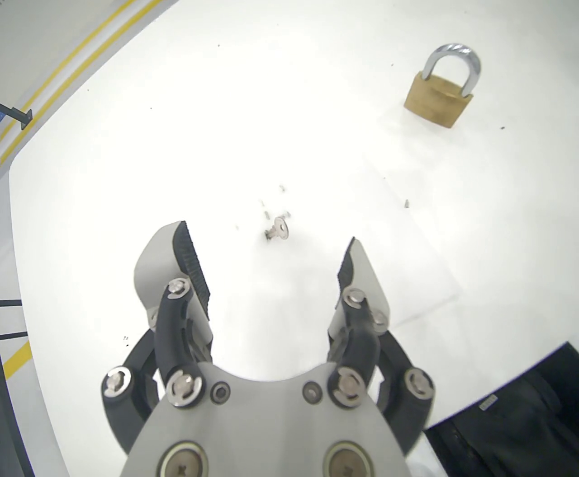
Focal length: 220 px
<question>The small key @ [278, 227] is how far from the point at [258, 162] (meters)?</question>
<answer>0.07 meters</answer>
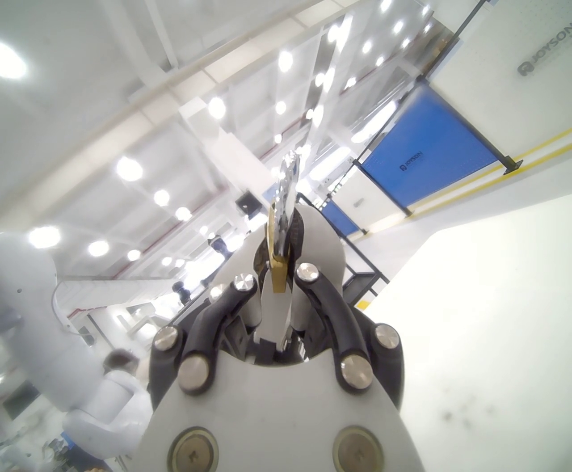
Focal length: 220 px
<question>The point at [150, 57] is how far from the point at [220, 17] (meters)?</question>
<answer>1.03 meters</answer>
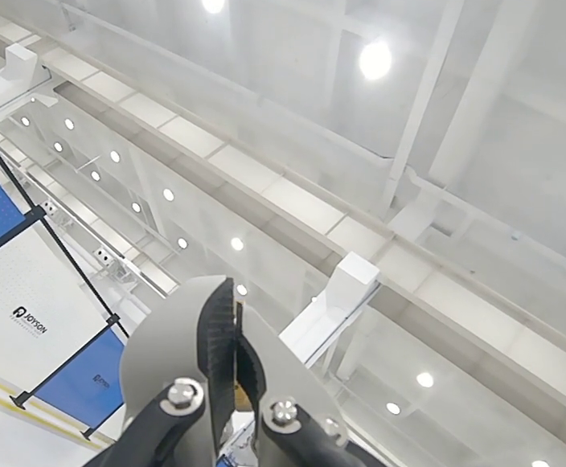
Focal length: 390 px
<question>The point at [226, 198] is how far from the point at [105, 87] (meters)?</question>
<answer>3.05 meters</answer>
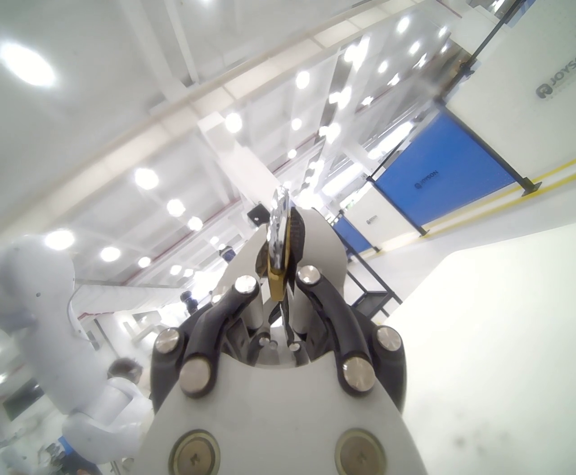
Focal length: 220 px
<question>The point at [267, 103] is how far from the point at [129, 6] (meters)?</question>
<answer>1.99 meters</answer>
